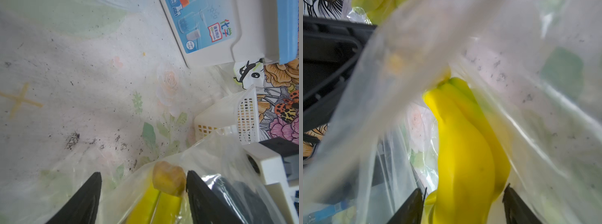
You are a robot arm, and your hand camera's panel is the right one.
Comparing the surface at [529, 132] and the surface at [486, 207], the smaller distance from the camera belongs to the surface at [486, 207].
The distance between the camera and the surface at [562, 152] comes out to 11 cm.
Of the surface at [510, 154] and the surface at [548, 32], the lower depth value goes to the surface at [548, 32].
